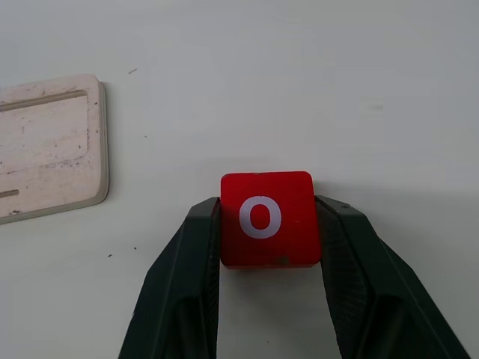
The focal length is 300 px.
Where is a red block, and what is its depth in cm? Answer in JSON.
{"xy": [270, 231], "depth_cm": 8.9}
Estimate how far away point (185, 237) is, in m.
0.071
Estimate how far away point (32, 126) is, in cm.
12.4
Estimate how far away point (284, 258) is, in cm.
8.7
